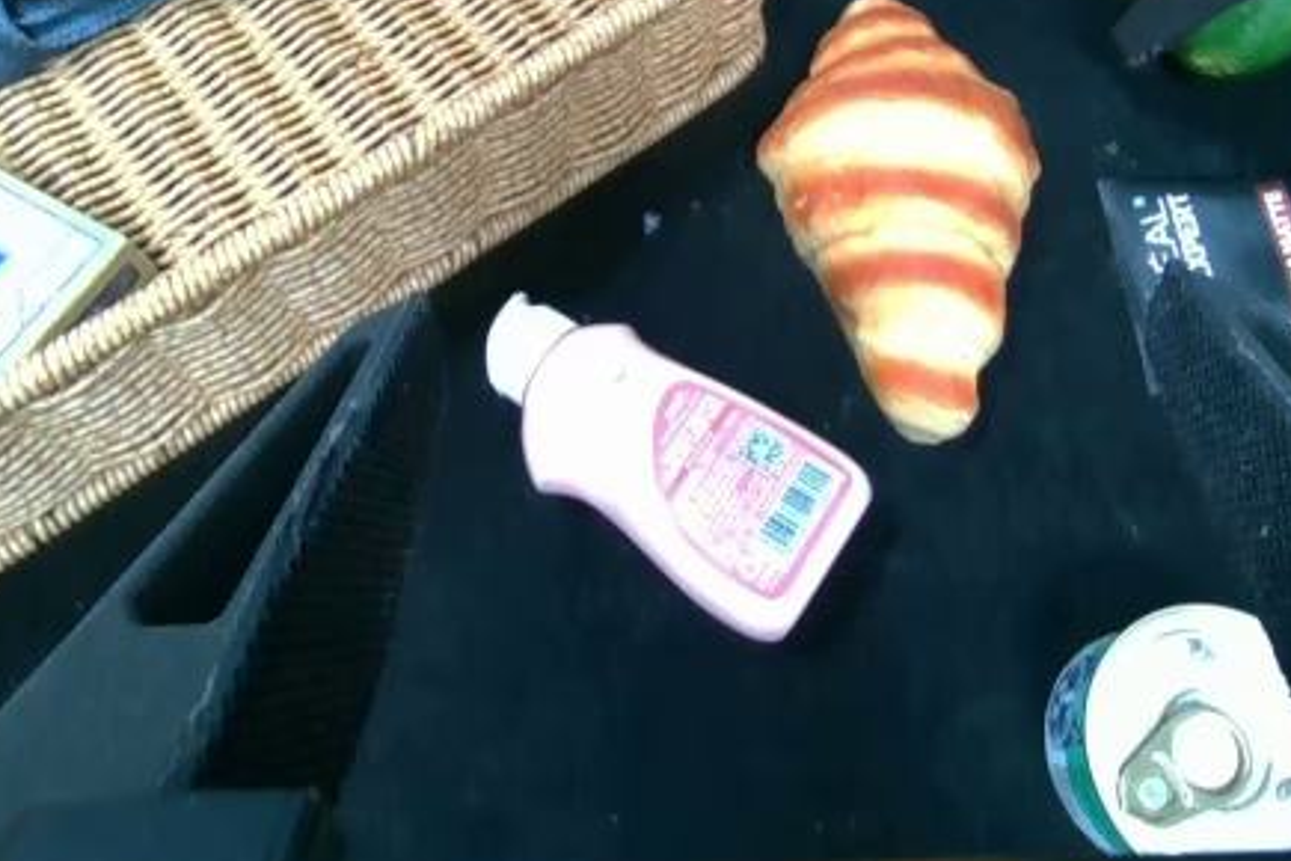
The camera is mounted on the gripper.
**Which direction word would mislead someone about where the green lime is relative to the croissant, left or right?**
Left.

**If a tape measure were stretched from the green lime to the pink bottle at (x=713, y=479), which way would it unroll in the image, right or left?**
Left.

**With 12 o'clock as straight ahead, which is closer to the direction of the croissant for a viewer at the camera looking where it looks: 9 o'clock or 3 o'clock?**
3 o'clock.

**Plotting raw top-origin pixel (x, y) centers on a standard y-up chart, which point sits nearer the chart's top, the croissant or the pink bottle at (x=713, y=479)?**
The pink bottle.

